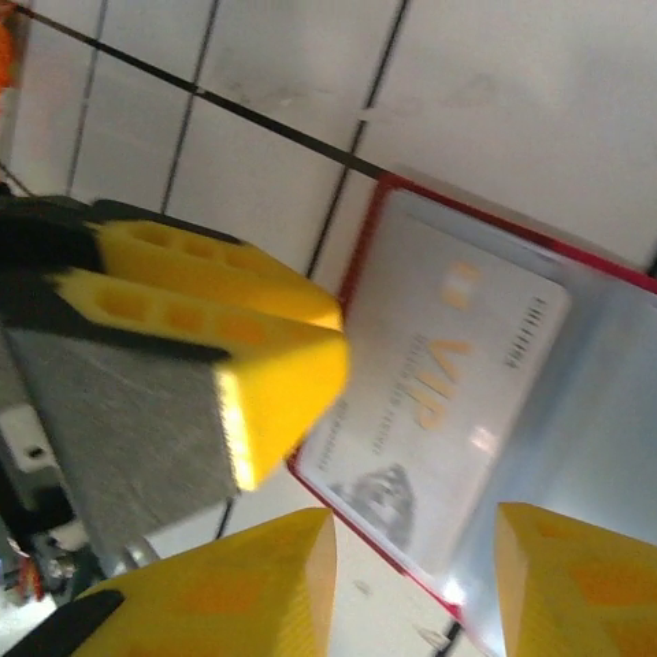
### Gust hitting the white VIP card at column 429, row 397 on its centre-facing side: would it move right or left in the photo?
right

### Which side of the white VIP card at column 429, row 397 do I nudge, left or right, so it ends up closer to the middle of the image?
right

